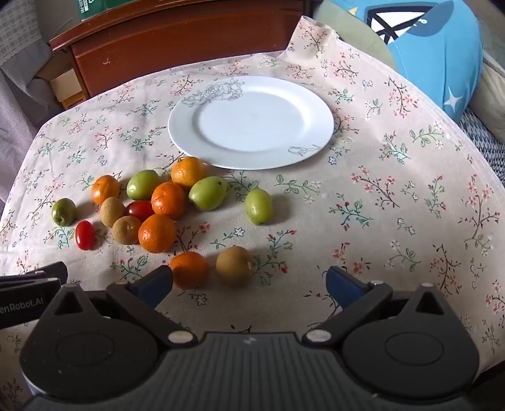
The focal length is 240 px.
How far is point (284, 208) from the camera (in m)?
0.209
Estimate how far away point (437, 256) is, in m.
0.173
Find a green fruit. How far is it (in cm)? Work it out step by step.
Position in the image: (207, 193)
Edges: (194, 205), (224, 179)
Size in pixels = √((224 − 194)² + (205 − 179)²) = 40 px
Physical size ≈ 3.4 cm
Distance = focal length × physical size ÷ size in pixels = 240 × 3.4 ÷ 40 = 20.4 cm
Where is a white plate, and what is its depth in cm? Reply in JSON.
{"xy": [240, 121], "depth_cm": 27.4}
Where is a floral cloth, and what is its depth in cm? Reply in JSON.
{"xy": [400, 201], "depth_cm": 20.9}
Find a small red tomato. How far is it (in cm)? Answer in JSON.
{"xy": [85, 231], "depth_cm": 18.4}
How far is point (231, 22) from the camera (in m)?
0.309
